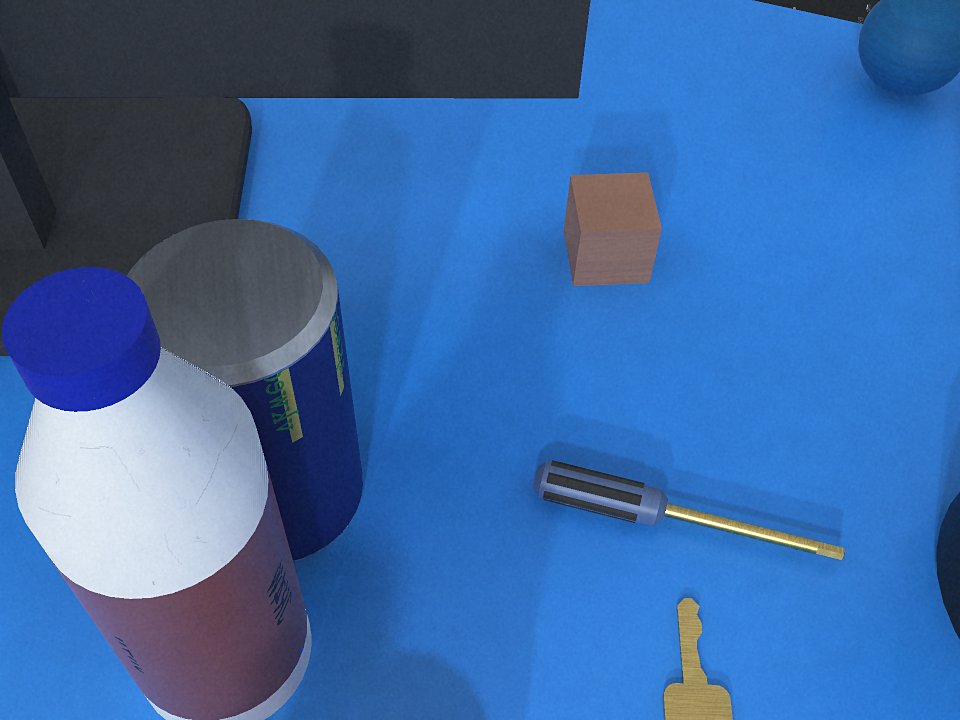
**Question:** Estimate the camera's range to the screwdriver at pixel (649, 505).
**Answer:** 39.0 centimetres

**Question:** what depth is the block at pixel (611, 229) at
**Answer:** 44.7 centimetres

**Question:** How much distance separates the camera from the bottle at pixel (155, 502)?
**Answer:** 24.1 centimetres

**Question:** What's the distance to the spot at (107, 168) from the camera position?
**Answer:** 49.9 centimetres

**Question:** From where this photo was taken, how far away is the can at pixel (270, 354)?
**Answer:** 29.4 centimetres

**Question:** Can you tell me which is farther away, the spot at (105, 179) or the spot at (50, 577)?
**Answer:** the spot at (105, 179)

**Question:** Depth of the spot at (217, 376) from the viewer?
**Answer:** 29.1 centimetres

